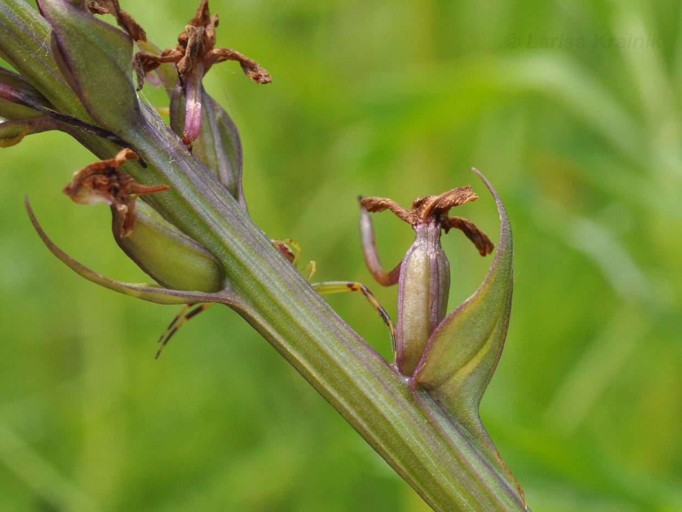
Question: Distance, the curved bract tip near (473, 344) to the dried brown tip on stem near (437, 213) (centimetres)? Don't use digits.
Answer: One centimetre

